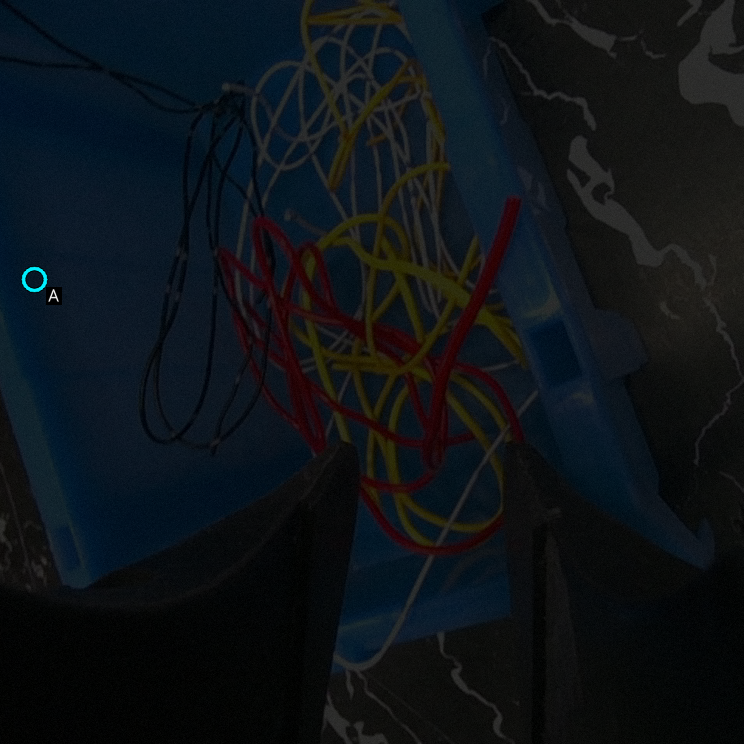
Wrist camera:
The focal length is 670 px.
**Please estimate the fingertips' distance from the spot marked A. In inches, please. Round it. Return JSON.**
{"result_in": 5}

